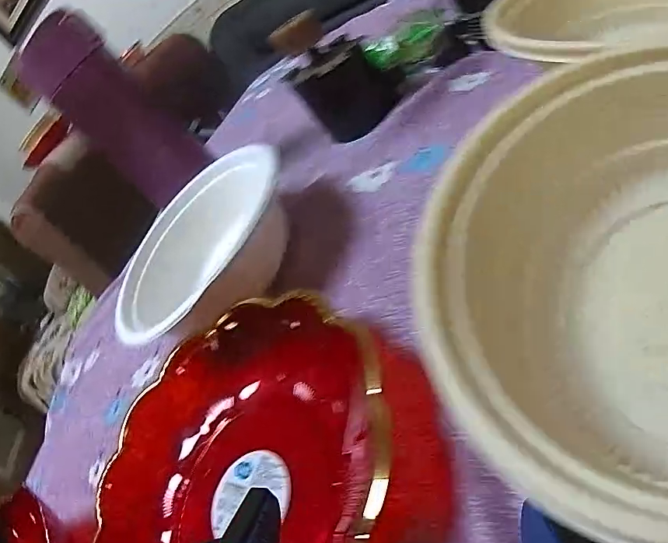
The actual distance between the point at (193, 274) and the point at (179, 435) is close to 12.2 centimeters.
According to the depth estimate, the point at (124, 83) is 32.1 centimeters from the camera.
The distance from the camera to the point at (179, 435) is 21.0 centimeters.
